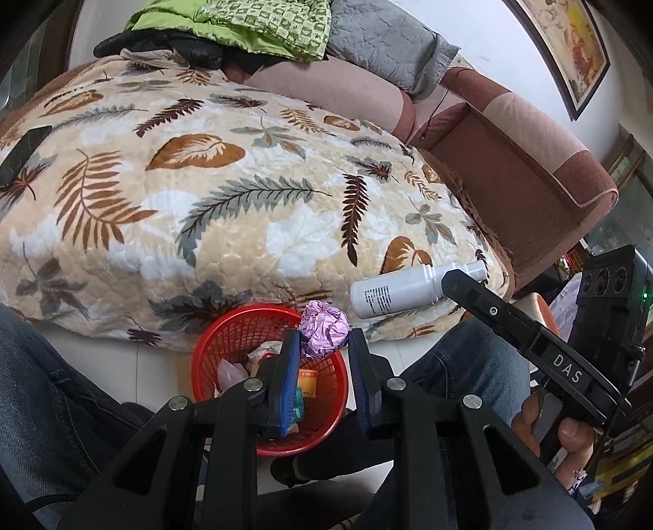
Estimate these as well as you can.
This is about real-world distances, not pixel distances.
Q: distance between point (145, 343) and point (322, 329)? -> 395mm.
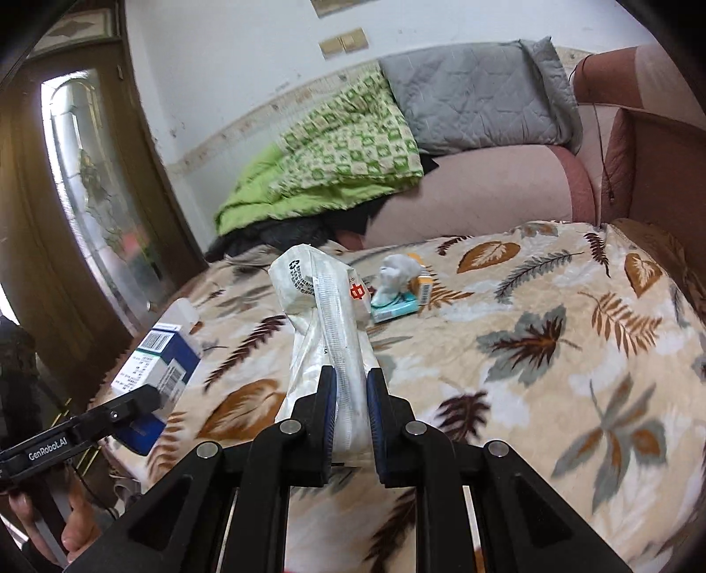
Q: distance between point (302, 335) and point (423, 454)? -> 94mm.
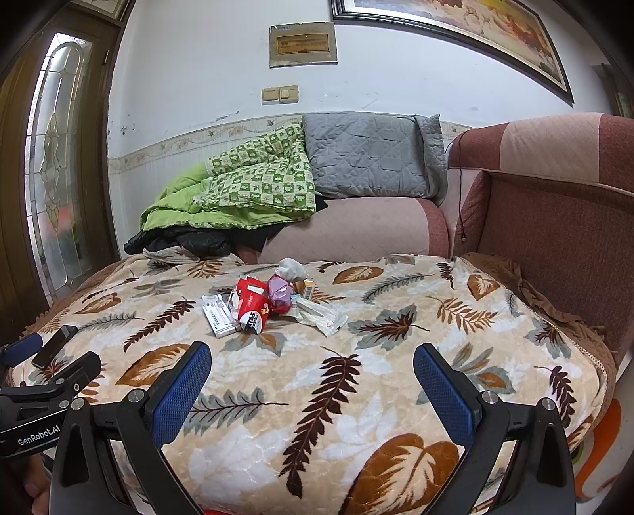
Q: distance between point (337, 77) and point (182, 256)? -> 1038mm.
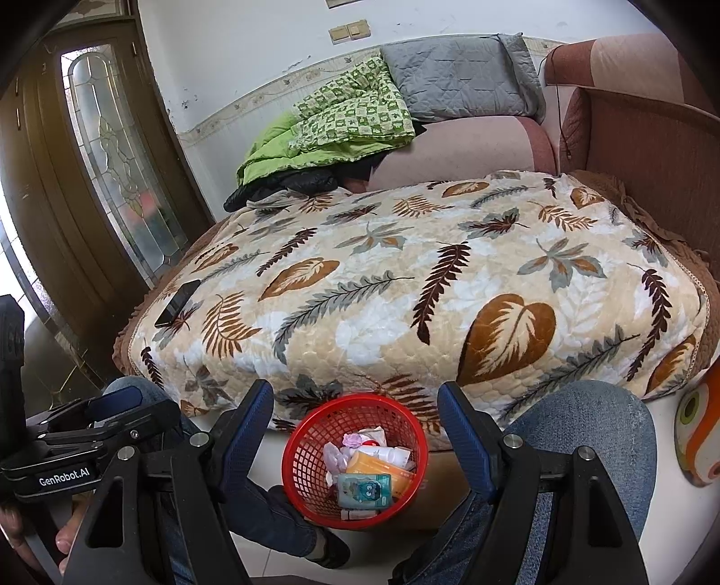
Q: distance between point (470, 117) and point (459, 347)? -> 934mm.
